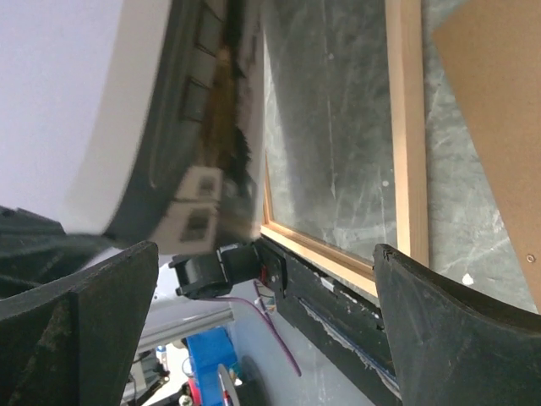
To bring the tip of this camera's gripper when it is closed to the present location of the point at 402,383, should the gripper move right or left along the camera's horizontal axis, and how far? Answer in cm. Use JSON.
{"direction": "right", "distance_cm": 4.3}

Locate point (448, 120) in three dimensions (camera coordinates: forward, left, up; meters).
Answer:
(0.260, -0.128, 0.059)

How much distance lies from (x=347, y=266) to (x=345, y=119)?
153 mm

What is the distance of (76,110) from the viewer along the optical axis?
2.494 feet

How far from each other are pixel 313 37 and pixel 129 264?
0.35 meters

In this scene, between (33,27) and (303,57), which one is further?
(33,27)

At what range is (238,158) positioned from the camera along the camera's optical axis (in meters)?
0.35

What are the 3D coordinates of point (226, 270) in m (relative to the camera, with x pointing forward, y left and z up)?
(0.622, 0.073, -0.113)

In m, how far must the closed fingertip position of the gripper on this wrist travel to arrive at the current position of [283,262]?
0.44

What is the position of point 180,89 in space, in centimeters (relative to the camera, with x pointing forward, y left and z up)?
(27.4, 6.7, 8.5)

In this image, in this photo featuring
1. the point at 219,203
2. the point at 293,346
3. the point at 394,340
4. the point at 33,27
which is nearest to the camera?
the point at 394,340

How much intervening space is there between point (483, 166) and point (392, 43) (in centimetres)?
11.0

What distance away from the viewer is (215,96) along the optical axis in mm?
305

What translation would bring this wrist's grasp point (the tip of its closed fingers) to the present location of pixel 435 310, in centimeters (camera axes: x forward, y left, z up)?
(-6.1, -4.3, -0.8)

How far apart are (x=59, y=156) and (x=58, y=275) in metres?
0.55

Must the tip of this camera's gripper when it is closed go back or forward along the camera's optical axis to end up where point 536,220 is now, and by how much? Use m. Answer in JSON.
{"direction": "forward", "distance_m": 0.063}

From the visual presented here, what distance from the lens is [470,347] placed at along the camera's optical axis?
72mm

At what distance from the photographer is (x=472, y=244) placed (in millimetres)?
261

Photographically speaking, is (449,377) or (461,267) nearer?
(449,377)

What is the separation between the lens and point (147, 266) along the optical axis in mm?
136

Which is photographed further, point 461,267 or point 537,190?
point 461,267

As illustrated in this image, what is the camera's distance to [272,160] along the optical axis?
549mm

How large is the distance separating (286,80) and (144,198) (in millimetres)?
262

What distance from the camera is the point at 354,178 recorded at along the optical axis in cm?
37.5

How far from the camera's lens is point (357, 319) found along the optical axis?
0.42 m

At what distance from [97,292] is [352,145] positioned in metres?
0.31

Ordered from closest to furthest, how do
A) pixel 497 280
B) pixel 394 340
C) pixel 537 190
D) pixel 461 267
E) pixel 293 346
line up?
1. pixel 394 340
2. pixel 537 190
3. pixel 497 280
4. pixel 461 267
5. pixel 293 346
